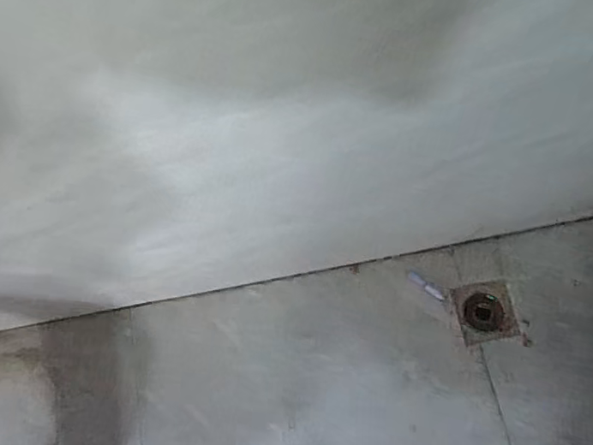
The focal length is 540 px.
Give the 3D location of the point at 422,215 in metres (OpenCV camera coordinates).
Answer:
(0.188, -0.011, 0.810)

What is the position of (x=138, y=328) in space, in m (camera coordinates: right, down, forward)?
(-0.277, 0.185, 0.953)

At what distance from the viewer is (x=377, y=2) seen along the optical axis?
0.341 meters

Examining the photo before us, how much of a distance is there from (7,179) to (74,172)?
55 mm

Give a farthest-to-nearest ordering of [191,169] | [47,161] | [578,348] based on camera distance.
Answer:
[578,348]
[191,169]
[47,161]

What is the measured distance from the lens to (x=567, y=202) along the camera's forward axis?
88.9cm

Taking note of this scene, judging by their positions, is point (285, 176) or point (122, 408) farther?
point (122, 408)

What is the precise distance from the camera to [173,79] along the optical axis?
379 millimetres

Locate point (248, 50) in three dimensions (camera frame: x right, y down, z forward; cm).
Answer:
(-3.2, -11.5, 36.4)

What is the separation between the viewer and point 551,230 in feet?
3.237

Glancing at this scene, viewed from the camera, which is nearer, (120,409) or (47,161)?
(47,161)

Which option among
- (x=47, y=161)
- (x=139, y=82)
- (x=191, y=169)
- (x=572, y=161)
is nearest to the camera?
(x=139, y=82)

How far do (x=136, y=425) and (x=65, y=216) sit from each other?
0.476 meters

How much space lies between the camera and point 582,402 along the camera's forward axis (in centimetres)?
88.7

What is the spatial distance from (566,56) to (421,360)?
23.60 inches

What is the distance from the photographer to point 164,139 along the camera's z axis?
449mm

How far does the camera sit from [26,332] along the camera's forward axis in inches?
36.99

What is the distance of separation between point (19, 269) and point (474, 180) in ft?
1.925

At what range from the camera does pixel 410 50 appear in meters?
0.393

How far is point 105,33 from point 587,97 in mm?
448

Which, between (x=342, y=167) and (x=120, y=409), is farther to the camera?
(x=120, y=409)

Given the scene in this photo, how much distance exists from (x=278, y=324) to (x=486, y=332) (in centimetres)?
35.7

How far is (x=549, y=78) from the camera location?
1.566 ft
